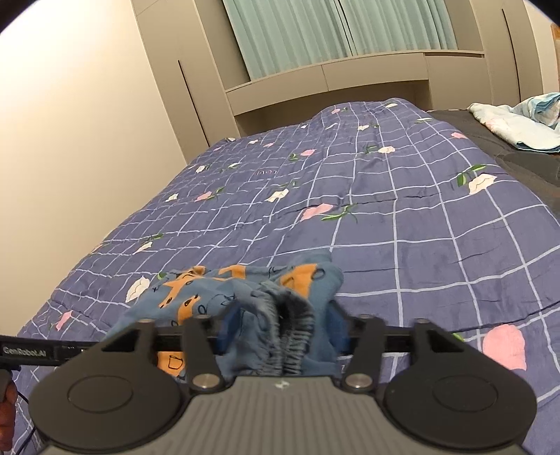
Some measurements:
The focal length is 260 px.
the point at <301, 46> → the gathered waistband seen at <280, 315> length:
211.8 cm.
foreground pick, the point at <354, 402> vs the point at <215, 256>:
The point at <354, 402>.
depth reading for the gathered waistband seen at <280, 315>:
13.2 cm.
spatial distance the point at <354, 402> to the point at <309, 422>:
1.1 cm.
